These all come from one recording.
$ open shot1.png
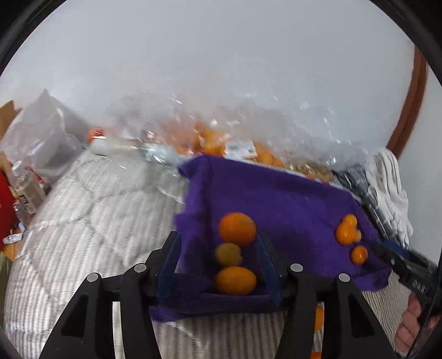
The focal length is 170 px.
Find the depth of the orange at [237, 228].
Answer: 17.3 centimetres
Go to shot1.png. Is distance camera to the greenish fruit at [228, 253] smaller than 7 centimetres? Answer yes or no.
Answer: No
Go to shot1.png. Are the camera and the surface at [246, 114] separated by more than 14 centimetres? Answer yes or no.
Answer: Yes
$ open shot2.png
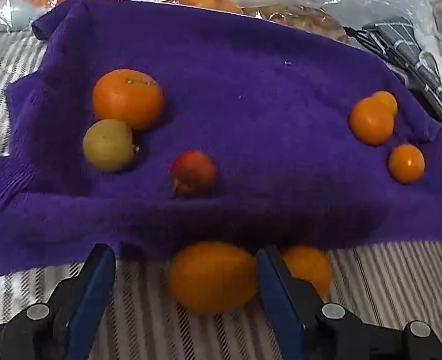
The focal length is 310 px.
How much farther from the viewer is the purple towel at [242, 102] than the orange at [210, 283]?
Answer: 11.1 centimetres
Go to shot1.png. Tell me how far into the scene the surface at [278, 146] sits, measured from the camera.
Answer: 33.6 centimetres
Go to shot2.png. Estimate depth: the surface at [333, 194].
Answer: 19.8 centimetres
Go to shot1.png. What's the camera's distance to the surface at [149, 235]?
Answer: 17.7 centimetres
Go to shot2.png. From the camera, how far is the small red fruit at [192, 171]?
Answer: 15.2 centimetres
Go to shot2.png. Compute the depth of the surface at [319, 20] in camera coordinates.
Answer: 35.8 centimetres
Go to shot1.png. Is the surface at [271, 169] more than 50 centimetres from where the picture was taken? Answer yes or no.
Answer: No
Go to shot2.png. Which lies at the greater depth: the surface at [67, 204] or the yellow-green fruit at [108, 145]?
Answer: The yellow-green fruit at [108, 145]
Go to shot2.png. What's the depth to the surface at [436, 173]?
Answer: 23.7 centimetres
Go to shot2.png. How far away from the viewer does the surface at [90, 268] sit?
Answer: 9.3 centimetres
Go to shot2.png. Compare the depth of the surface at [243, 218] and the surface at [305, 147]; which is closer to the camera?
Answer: The surface at [243, 218]
